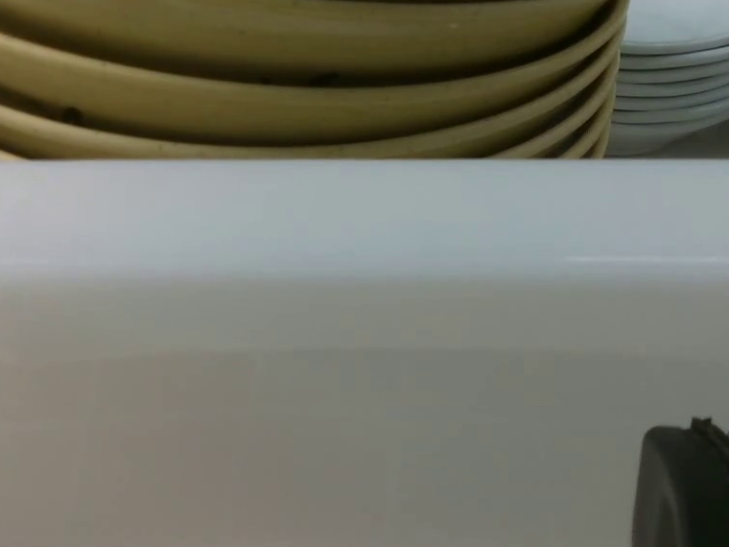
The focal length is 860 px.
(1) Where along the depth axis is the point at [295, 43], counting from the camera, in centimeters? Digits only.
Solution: 16.2
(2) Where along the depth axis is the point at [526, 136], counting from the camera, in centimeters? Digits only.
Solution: 20.0
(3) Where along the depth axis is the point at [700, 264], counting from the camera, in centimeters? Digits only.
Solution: 11.7
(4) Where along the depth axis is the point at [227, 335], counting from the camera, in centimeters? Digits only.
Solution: 12.8
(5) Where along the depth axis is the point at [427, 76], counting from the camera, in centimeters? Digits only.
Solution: 17.8
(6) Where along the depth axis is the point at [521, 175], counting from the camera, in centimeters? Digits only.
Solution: 13.1
